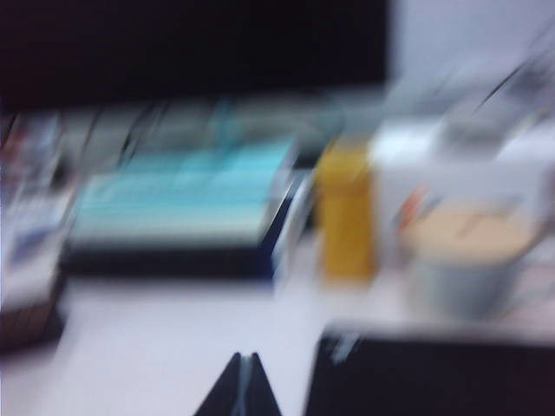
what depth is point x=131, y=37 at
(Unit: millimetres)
477 millimetres.
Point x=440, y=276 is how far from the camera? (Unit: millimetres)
349 millimetres.
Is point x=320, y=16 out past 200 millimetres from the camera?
Yes.
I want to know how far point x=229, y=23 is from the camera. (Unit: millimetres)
448 millimetres.
